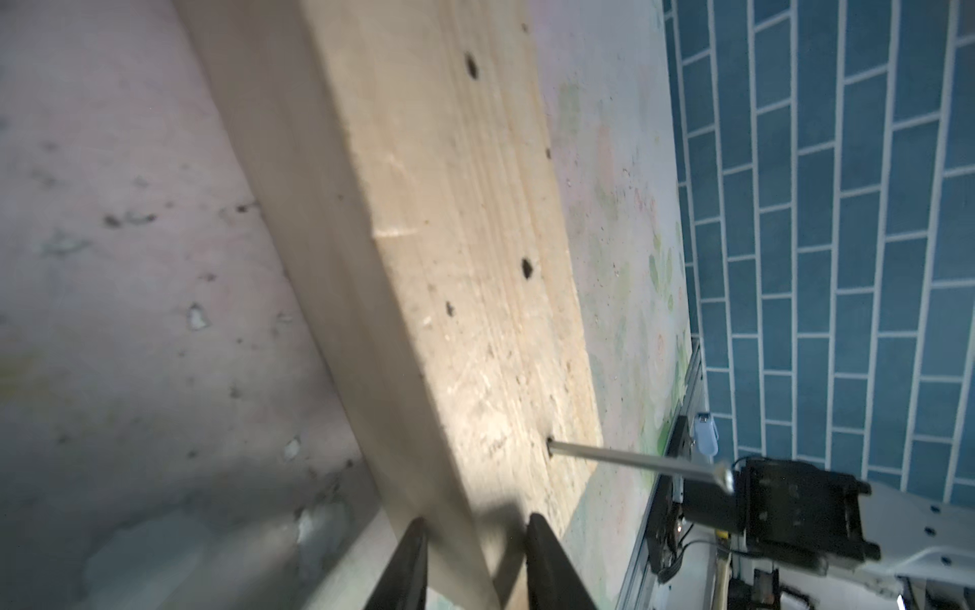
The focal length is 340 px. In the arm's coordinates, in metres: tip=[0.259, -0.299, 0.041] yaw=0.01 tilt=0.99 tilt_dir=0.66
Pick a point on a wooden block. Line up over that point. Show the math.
Wooden block: pixel (381, 104)
Spot straight below the gripper: (476, 520)
Offset right in the image ≈ -0.040 m
Offset up in the image ≈ 0.087 m
Image right, in the arm's axes = (cos(yaw), sin(yaw)) = (cos(0.01), sin(0.01)) = (1.000, 0.010)
Image up, in the arm's axes = (-sin(yaw), cos(yaw)) = (-0.010, 1.000)
Move = offset right × image right + offset up × image up = -0.040 × (1.000, 0.010) + 0.087 × (-0.010, 1.000) = (-0.041, 0.087) m
Target = tip + move = (0.259, -0.299) + (-0.041, 0.087) = (0.218, -0.212) m
Length of the move = √((-0.041)² + 0.087²) = 0.096 m
Lined up to begin with (within 0.02 m)? 0.096 ≥ 0.02, so no
